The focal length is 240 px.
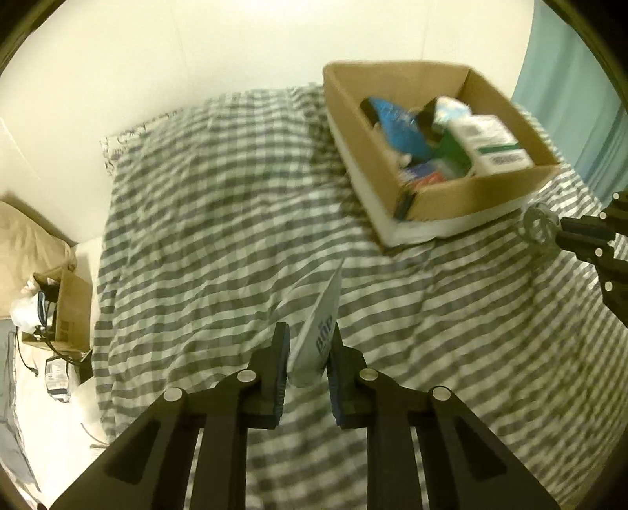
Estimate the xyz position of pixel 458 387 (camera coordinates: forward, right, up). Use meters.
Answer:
(0.136, 0.108, -0.091)

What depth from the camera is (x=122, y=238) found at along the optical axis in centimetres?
19.7

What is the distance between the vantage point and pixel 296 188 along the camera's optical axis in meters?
0.213

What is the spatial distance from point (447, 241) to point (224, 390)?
0.210 metres

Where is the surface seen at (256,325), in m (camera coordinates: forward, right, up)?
(0.161, -0.039, -0.043)

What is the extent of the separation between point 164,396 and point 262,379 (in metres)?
0.036

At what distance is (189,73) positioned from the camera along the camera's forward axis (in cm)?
26.1

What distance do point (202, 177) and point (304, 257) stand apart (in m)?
0.135

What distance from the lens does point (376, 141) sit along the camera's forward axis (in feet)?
0.491

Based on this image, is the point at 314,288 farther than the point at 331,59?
No

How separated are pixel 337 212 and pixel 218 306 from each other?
126mm

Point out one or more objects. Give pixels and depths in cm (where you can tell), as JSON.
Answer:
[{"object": "teal curtain", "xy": [581, 110]}, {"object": "hanger", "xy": [540, 232]}, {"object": "grey-and-white checked bed cover", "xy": [220, 220], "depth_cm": 20.2}, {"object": "open cardboard box", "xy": [393, 184]}, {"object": "white BOP tube", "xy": [320, 326], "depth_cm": 8.8}]

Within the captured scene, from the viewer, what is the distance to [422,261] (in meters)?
0.190

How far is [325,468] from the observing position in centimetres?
10.7

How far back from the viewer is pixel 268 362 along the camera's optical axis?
85mm

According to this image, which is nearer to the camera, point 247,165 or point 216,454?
point 216,454

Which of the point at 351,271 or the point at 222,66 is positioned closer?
the point at 351,271

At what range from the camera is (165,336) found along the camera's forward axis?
15.6 centimetres
